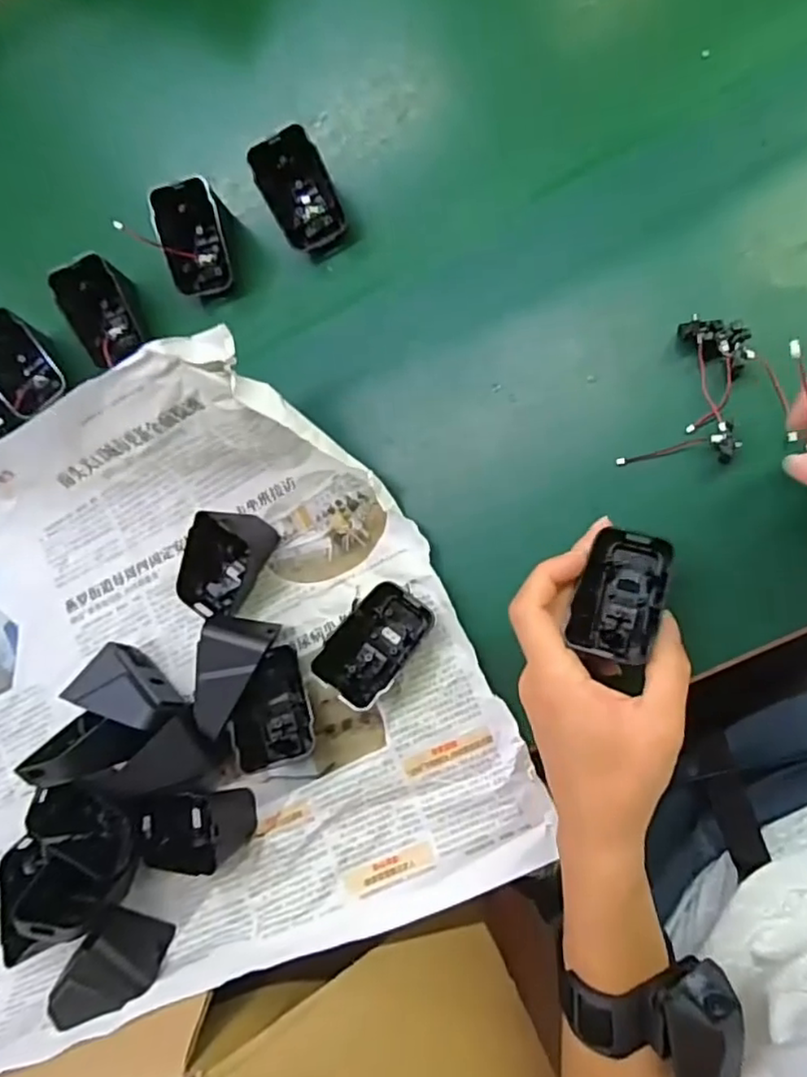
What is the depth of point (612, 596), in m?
0.315
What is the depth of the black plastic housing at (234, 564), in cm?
39.4
